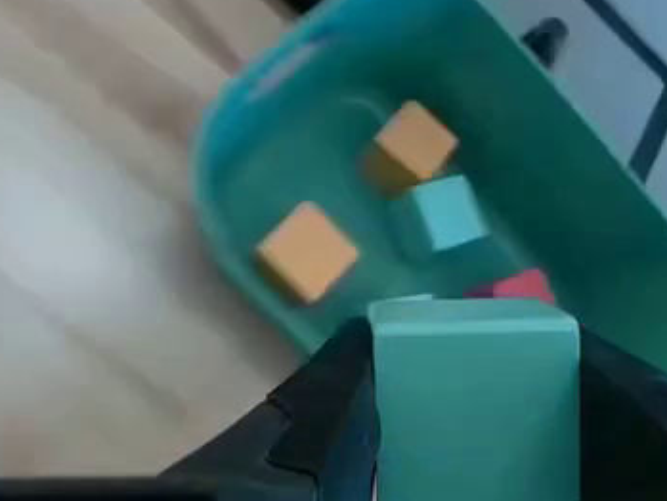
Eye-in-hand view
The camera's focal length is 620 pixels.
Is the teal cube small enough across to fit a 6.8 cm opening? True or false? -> True.
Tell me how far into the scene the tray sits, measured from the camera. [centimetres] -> 30.0 cm.
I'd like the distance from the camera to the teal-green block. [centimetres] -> 9.1 cm.
